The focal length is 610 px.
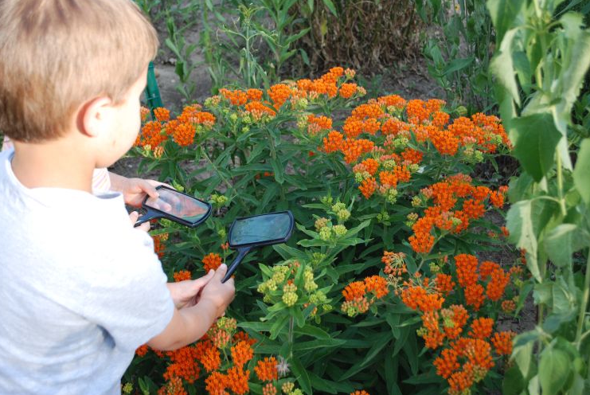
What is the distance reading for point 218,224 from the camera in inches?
89.7

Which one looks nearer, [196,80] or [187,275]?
[187,275]

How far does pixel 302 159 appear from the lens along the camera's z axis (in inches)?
130

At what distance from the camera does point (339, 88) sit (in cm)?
297

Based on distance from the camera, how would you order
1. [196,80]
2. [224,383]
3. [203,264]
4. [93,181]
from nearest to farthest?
[224,383], [93,181], [203,264], [196,80]

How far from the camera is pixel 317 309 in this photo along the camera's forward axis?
187 cm

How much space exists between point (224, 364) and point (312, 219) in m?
0.82

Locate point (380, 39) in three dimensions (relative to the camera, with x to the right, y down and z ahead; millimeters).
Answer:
(722, -1340, 5177)

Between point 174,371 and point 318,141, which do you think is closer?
point 174,371

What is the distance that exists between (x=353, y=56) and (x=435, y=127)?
9.75 ft

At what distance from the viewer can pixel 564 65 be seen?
3.67 feet

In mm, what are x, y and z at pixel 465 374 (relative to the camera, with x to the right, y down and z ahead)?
(440, 457, 1577)

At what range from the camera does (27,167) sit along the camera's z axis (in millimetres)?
1359

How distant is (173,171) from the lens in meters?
2.55

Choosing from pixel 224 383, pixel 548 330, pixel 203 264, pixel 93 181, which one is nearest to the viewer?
pixel 548 330

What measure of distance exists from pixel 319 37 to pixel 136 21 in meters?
3.87

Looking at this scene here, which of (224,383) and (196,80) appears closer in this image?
(224,383)

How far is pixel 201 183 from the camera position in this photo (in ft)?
8.79

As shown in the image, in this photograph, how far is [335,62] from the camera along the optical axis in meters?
5.20

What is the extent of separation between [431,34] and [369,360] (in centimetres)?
421

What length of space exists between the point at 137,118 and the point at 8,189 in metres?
0.32

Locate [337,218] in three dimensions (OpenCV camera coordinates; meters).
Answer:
(0.15, 0.08, 2.20)

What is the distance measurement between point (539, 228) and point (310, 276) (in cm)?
66
